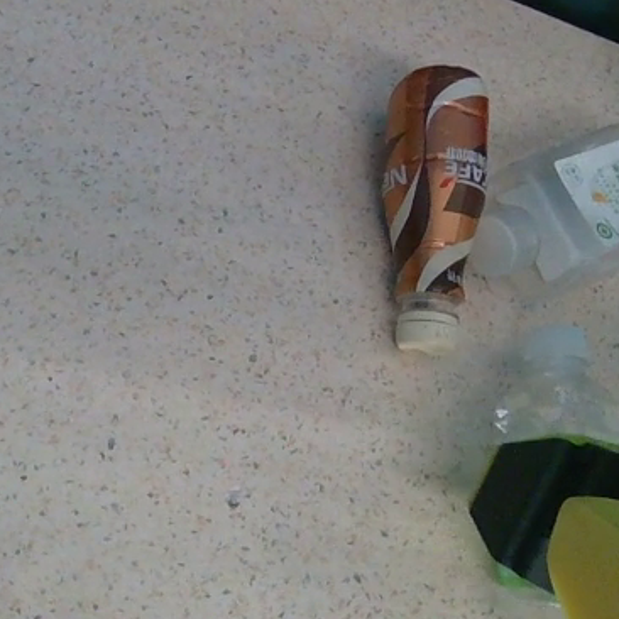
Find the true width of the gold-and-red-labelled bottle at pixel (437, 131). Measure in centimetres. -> 5.2 centimetres
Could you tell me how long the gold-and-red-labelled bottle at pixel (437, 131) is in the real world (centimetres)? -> 16.3 centimetres
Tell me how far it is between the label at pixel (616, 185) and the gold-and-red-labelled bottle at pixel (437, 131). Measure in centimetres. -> 13.4 centimetres
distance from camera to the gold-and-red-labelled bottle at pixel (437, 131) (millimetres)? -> 366 millimetres
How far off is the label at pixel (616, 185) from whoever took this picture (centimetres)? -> 40.5 centimetres
